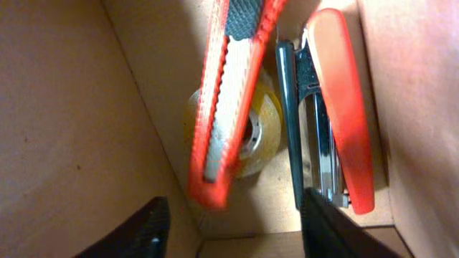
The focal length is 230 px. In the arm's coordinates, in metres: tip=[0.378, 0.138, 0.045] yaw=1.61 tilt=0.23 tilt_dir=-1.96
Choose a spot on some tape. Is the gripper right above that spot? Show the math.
Tape: pixel (262, 136)
Spot straight below the gripper: (240, 171)
Offset right in the picture ≈ 0.011 m
Offset up in the picture ≈ 0.021 m
Picture right, in the arm's axes = (cos(yaw), sin(yaw)) = (cos(1.61), sin(1.61)) = (-0.039, 0.999)
Picture up, in the arm's axes = (-sin(yaw), cos(yaw)) = (-0.999, -0.039)
Move = offset right × picture right + offset up × picture up = 0.011 × (-0.039, 0.999) + 0.021 × (-0.999, -0.039) = (-0.021, 0.010) m
Target = tip + move = (0.378, 0.138) + (-0.021, 0.010) = (0.357, 0.148) m
Distance to move = √((-0.021)² + 0.010²) = 0.023 m
Lined up (within 0.02 m)? 0.023 ≥ 0.02, so no
